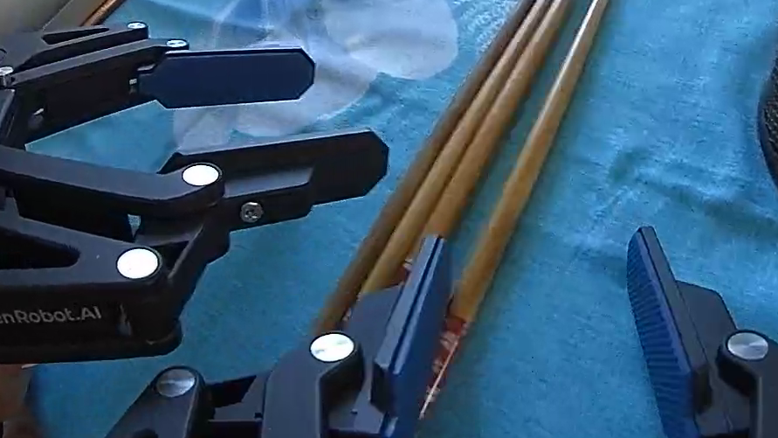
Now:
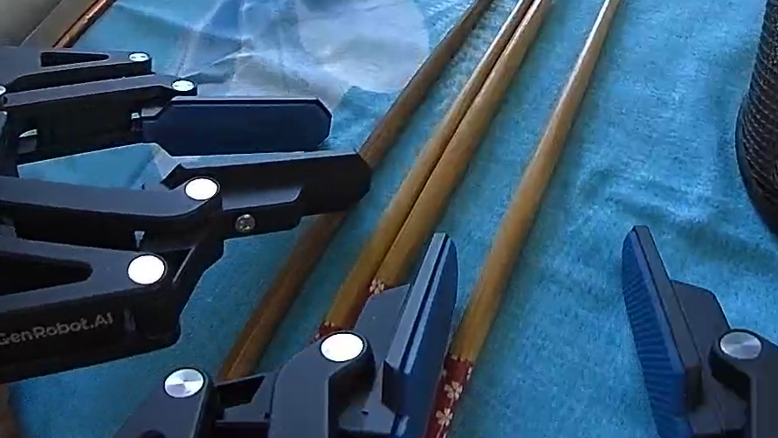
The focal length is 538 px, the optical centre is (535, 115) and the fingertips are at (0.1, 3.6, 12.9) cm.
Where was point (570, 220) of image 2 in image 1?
[601, 201]
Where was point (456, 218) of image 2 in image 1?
[486, 200]
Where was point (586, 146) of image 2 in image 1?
[614, 130]
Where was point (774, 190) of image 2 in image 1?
out of view
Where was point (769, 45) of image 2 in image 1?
out of view
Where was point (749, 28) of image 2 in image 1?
[768, 19]
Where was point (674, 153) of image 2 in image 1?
[700, 136]
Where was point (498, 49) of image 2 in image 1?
[524, 38]
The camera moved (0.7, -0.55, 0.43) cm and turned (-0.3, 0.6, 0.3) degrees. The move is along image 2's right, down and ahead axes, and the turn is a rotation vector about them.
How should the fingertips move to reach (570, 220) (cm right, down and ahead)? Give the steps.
Same point in image 1: (601, 201)
Lens distortion: small
Without the rotation = (601, 201) rotated by (0.3, -0.6, -0.3) degrees = (596, 198)
Shift in x = 596 - 570 = 26 px
Pixels from centre = 596 - 535 = 61 px
Depth = (focal length * move right - pixels from centre * move ahead) / shift = (538 * 0.7 - 61 * 0.43) / 26 = (376.6 - 26.23) / 26 = 350.37 / 26 = 13.5 cm
Right of the camera = (x - centre x) * depth / focal length = (570 - 535) * 13.5 / 538 = 0.9 cm
Down from the camera = (y - centre y) * depth / focal length = (220 - 115) * 13.5 / 538 = 2.6 cm
Offset = (right, down, depth) - fingertips = (0.9, 2.6, 13.5) - (0.1, 3.6, 12.9) = (0.8, -1.0, 0.6) cm
If I closed now, would that point be between the fingertips? maybe
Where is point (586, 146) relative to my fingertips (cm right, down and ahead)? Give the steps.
Same point in image 1: (614, 130)
Lens distortion: small
Without the rotation = (614, 130) rotated by (0.3, -0.6, -0.3) degrees = (608, 127)
Shift in x = 608 - 586 = 22 px
Pixels from centre = 608 - 535 = 73 px
Depth = (focal length * move right - pixels from centre * move ahead) / shift = (538 * 0.7 - 73 * 0.43) / 22 = (376.6 - 31.39) / 22 = 345.21 / 22 = 15.7 cm
Right of the camera = (x - centre x) * depth / focal length = (586 - 535) * 15.7 / 538 = 1.5 cm
Down from the camera = (y - centre y) * depth / focal length = (146 - 115) * 15.7 / 538 = 0.9 cm
Offset = (right, down, depth) - fingertips = (1.5, 0.9, 15.7) - (0.1, 3.6, 12.9) = (1.4, -2.7, 2.8) cm
If I closed now, would that point be between the fingertips? no
